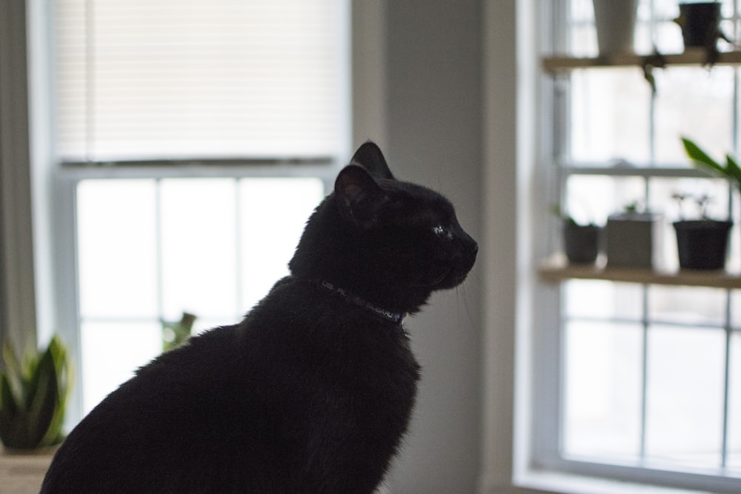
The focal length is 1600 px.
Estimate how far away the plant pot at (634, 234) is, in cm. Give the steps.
Endpoints: (633, 205), (633, 270)
Actual span ≈ 12.0 cm
Span in pixels = 270 - 205 = 65 px
Distance from the camera = focal length * actual span / span in pixels = 1600 * 12.0 / 65 = 295.4 cm
